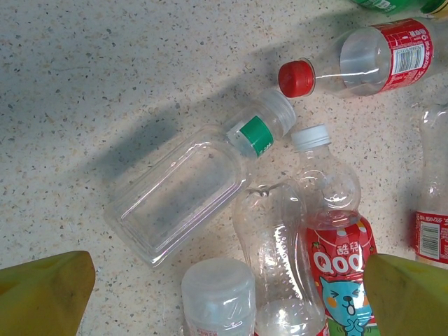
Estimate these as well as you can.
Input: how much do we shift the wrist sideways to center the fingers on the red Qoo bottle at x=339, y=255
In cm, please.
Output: 8.9 centimeters to the right
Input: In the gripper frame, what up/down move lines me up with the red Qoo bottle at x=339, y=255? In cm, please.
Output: 8.7 centimeters down
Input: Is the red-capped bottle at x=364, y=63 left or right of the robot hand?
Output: right
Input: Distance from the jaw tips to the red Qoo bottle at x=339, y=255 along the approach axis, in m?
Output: 0.093 meters
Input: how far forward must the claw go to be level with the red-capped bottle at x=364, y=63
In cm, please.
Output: 17.9 centimeters
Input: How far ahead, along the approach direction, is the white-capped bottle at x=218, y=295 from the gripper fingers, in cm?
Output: 6.0 centimeters
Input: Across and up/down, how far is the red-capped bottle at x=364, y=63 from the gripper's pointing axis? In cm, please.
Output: 11.4 centimeters to the right, 4.7 centimeters up
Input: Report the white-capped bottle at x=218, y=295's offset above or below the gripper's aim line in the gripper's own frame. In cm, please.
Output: 9.1 centimeters down
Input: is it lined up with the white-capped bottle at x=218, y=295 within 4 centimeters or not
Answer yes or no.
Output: no
